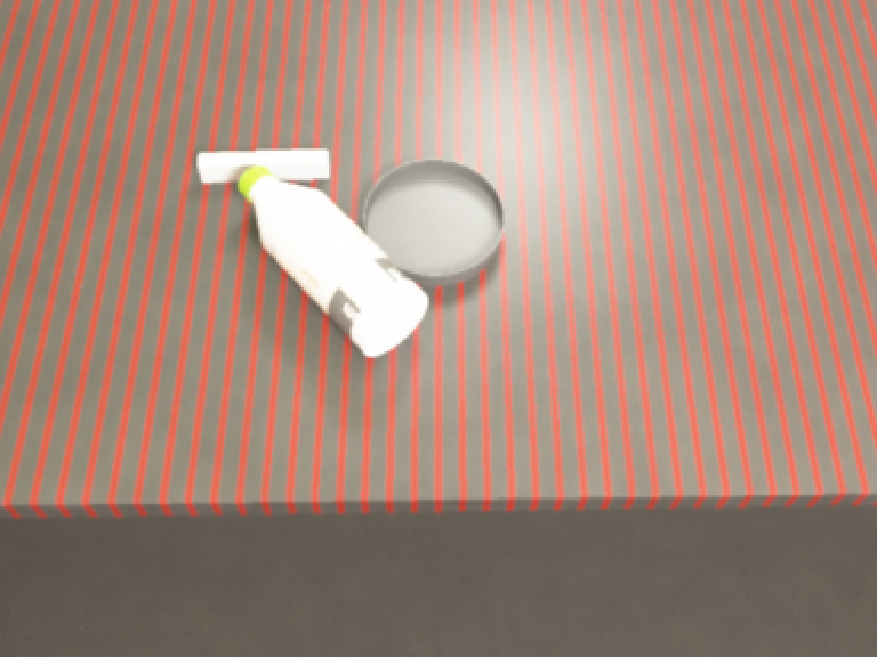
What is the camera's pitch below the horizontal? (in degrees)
62
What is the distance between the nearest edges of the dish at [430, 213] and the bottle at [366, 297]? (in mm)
6
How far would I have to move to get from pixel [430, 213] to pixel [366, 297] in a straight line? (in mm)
141
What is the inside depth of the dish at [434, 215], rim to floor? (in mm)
17
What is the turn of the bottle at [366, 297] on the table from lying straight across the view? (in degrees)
49
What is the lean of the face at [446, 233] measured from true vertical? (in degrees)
90
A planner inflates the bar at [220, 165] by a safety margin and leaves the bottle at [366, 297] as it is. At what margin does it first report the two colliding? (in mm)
14
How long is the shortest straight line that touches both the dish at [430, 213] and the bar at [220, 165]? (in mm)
46
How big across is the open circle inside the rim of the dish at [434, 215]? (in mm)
117
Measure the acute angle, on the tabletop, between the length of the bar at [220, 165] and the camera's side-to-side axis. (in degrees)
3
